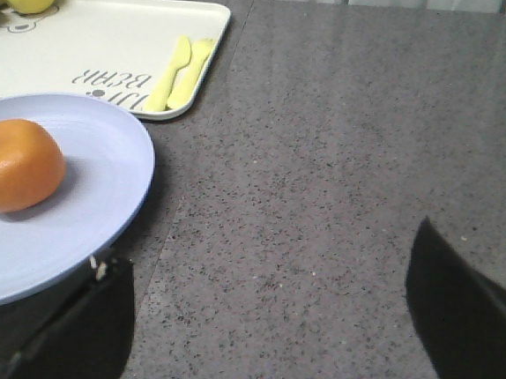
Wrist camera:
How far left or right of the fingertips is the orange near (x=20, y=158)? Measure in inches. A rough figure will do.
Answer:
Left 7 in.
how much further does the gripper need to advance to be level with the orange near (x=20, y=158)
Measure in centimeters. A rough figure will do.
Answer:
20 cm.
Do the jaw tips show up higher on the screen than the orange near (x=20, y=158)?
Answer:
No.
